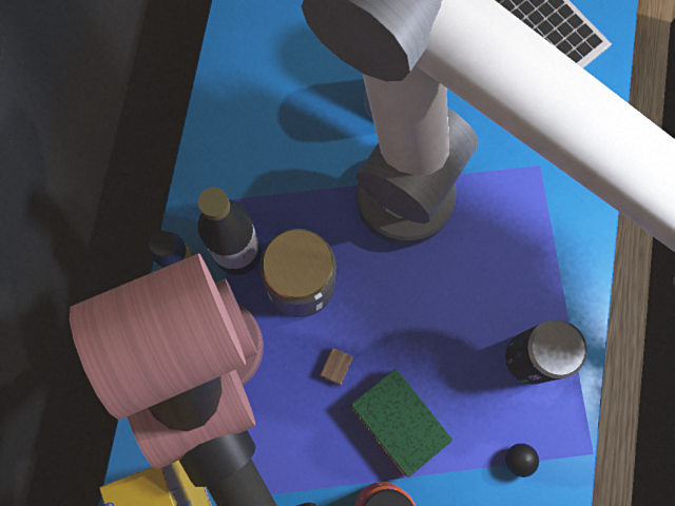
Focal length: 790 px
Query: I'd like the distance from the camera to the jar at [299, 272].
Result: 880 mm.
Query: Let me know the depth of the bottle at [228, 232].
Result: 848 mm.
Query: How far back from the lens is the block at [336, 366]?
Result: 973 mm.
Query: Find the depth of the ball at [522, 460].
Result: 928 mm.
Query: Any idea how far the jar at [299, 272] is from the ball at [522, 460]?
Result: 345 mm.
